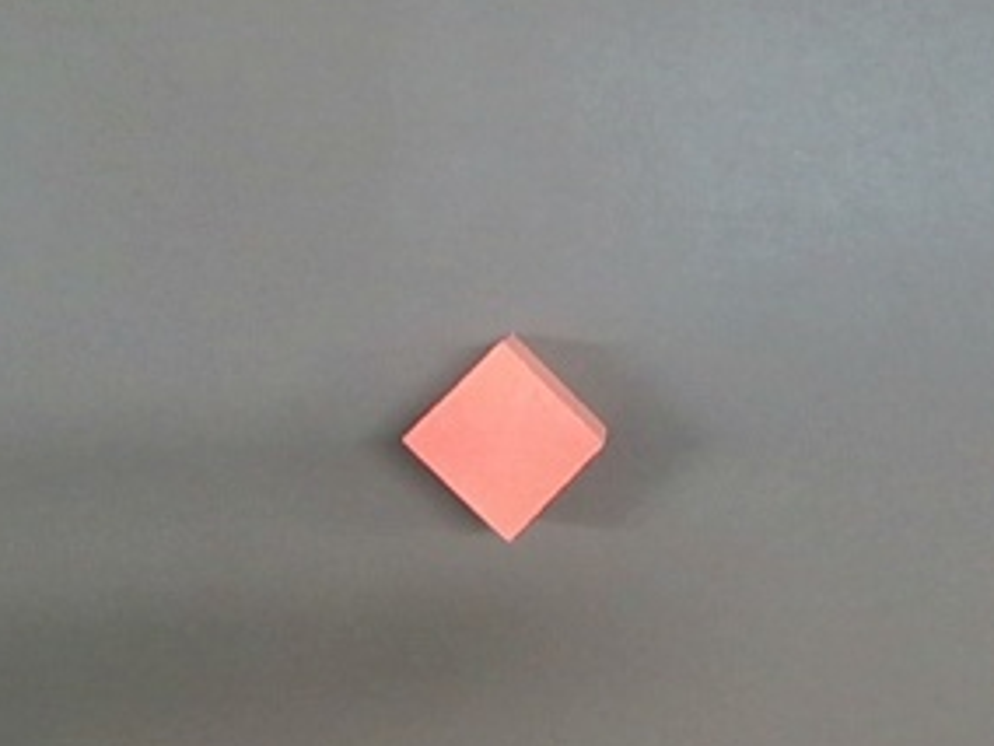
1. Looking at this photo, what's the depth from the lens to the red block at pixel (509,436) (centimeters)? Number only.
57.5
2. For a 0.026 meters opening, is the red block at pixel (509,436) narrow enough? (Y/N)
N
